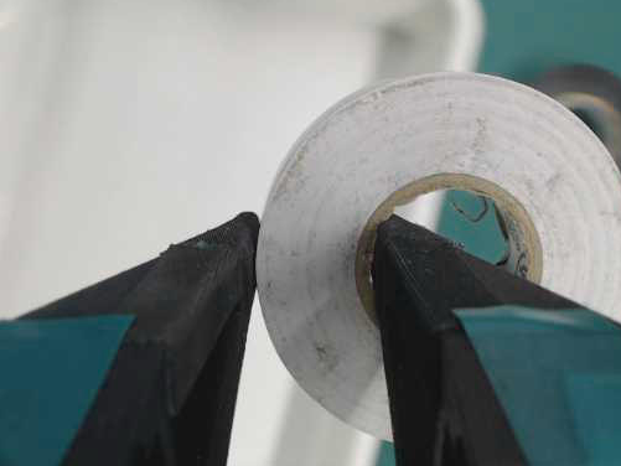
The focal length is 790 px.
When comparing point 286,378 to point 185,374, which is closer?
point 185,374

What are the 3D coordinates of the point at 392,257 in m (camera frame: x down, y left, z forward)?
(0.004, -0.014, 0.133)

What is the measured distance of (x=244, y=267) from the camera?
0.14 metres

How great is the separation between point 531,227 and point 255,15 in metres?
0.29

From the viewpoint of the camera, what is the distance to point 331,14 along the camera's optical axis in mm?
406

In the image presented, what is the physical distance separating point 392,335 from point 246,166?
27.9 centimetres

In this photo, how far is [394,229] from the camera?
14.5cm

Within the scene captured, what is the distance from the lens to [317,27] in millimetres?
408

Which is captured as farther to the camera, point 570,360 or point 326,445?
point 326,445

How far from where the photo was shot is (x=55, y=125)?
402mm

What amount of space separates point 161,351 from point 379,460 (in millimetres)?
330

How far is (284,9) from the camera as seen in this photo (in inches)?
16.03

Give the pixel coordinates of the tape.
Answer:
[453,141]

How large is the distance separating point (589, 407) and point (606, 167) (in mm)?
75

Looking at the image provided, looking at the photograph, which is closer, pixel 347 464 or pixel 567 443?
pixel 567 443

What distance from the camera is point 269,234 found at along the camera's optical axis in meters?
0.15

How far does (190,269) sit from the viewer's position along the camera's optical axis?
12.3 cm

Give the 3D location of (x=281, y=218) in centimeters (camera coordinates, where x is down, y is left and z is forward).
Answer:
(-0.3, 0.5, 14.6)
